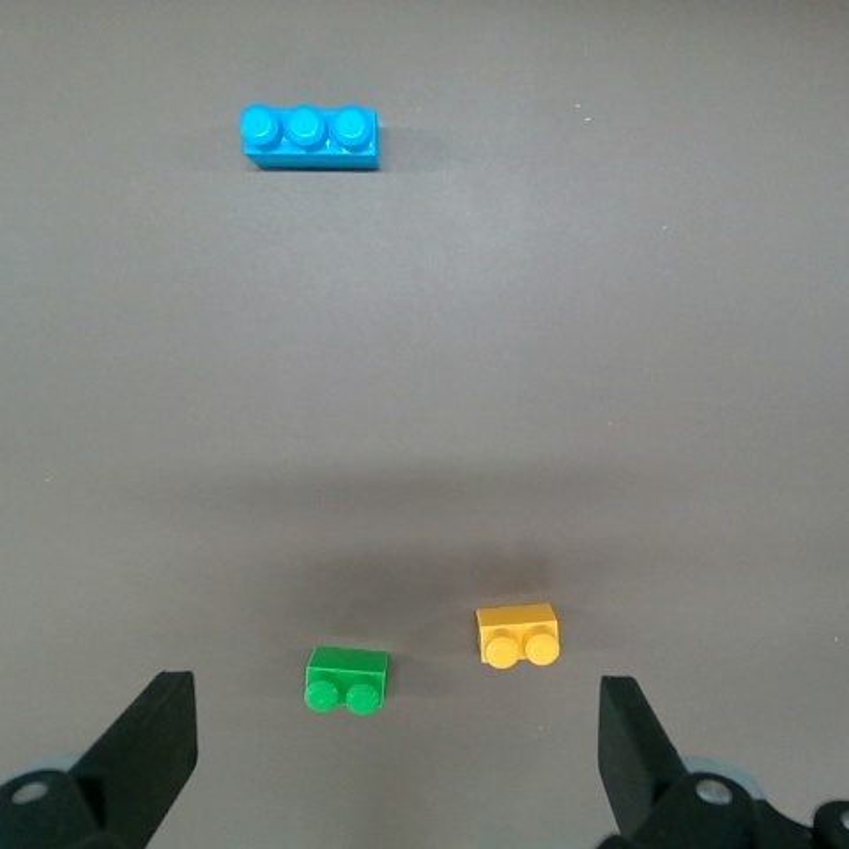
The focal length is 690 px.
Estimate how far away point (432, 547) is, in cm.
56.9
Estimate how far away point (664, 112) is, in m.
0.52
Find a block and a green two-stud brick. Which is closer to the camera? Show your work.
Block: pixel (303, 137), depth ≈ 47.3 cm
Green two-stud brick: pixel (342, 676), depth ≈ 54.0 cm
Compare the depths: 47.3 < 54.0
Answer: block
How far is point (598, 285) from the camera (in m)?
0.54
